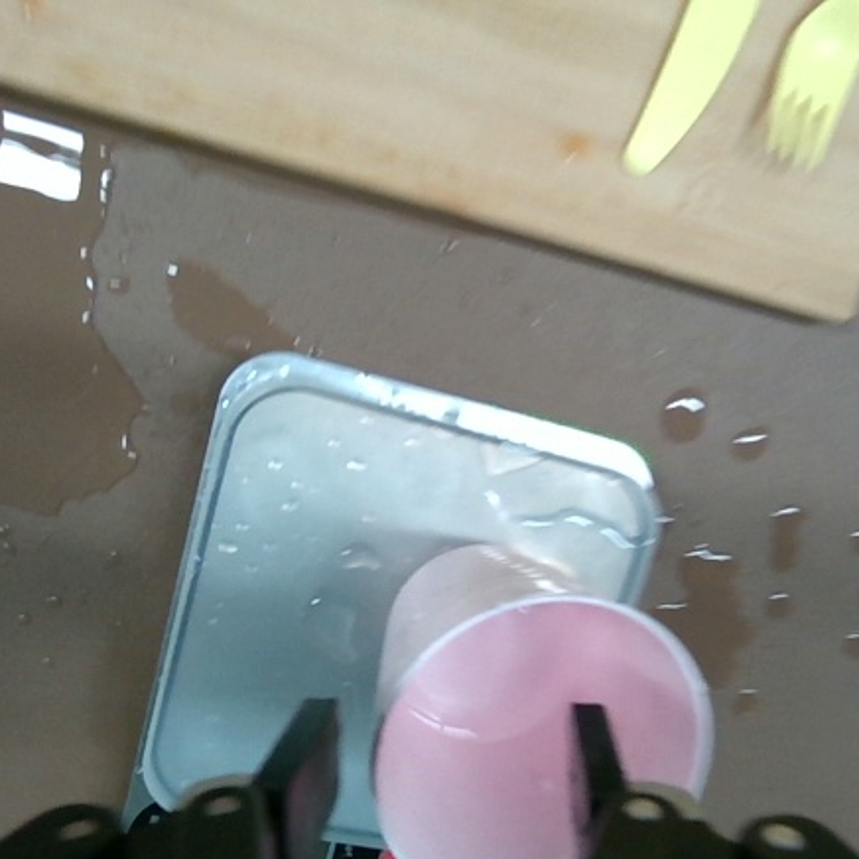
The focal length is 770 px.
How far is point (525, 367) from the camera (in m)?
0.273
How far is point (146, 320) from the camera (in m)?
0.249
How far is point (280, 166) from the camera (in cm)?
23.9
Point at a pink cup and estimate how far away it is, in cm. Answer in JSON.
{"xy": [544, 739], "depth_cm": 21.2}
